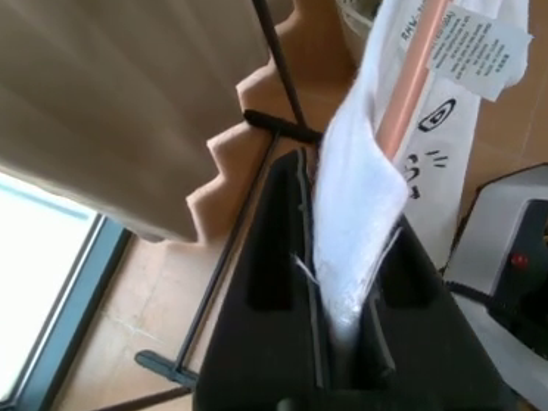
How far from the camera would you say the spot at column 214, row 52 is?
120.3 centimeters

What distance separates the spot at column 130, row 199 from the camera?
104.3 centimeters

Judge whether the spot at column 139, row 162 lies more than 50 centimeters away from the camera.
yep

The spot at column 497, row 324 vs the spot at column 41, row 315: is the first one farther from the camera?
nope

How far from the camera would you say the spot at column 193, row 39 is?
109.0 centimeters

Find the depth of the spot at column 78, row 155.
86.7 centimeters

